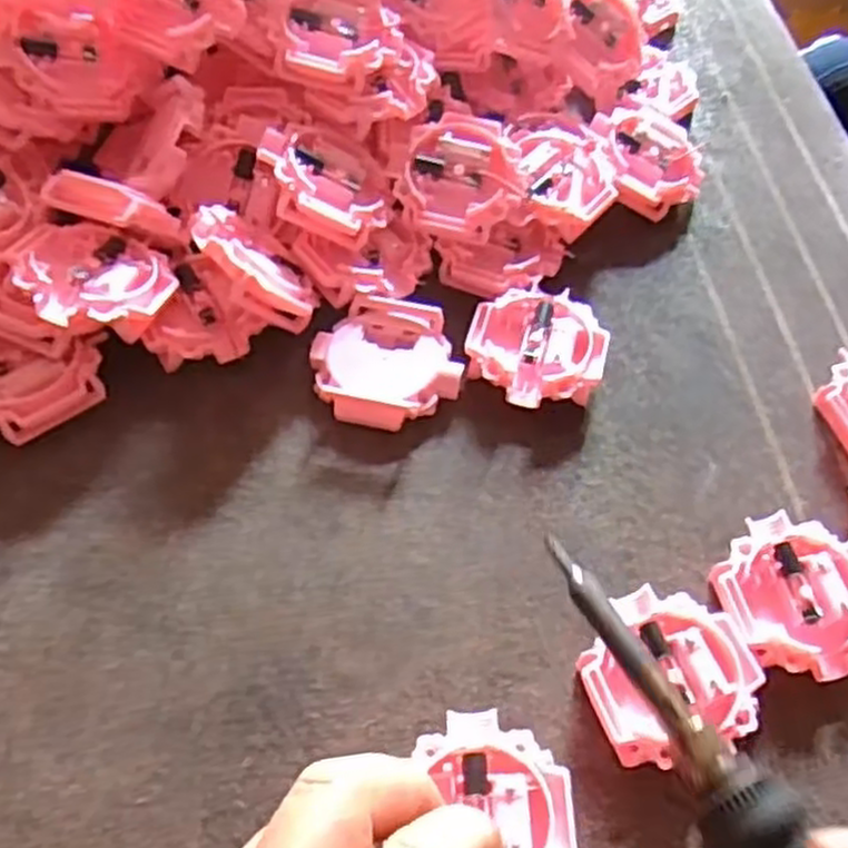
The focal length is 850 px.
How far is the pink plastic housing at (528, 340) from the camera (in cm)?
33.2
